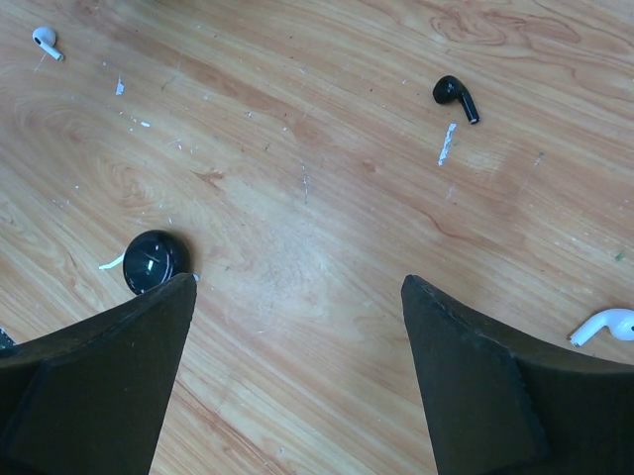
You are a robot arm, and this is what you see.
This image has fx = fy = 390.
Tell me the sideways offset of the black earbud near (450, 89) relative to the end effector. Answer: Right 3.3 inches
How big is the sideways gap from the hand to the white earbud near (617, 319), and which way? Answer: Right 6.3 inches
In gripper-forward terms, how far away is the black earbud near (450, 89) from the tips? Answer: Approximately 4.9 inches
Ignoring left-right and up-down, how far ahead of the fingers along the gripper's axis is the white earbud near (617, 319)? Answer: Approximately 0.4 inches
